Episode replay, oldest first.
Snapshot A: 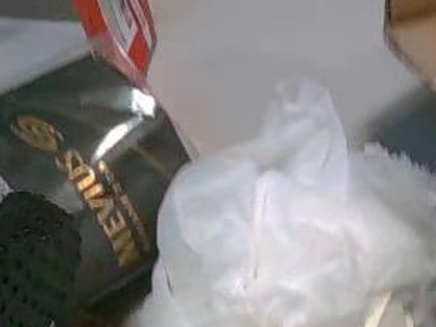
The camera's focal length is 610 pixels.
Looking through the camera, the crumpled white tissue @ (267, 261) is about 97 millimeters away.
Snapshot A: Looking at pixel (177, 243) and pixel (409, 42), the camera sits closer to pixel (177, 243).
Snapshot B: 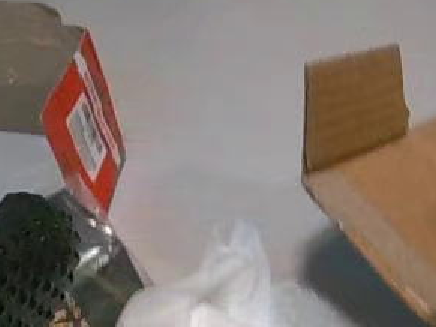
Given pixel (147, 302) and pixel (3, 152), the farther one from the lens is pixel (3, 152).
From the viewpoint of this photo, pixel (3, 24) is 248 millimeters away.
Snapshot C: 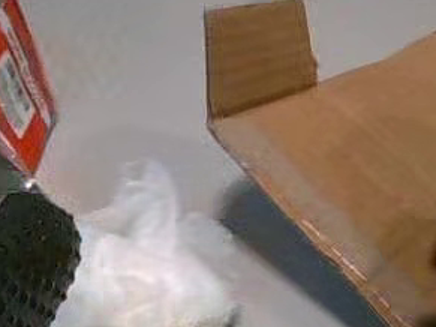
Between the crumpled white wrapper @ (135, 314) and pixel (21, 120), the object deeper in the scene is pixel (21, 120).
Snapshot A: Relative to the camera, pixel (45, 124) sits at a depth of 119 millimeters.
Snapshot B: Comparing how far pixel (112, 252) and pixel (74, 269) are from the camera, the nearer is pixel (74, 269).
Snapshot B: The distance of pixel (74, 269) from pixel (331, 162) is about 85 millimeters.
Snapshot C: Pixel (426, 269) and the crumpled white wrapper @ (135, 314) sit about 72 millimeters from each other.
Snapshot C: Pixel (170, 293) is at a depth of 128 millimeters.
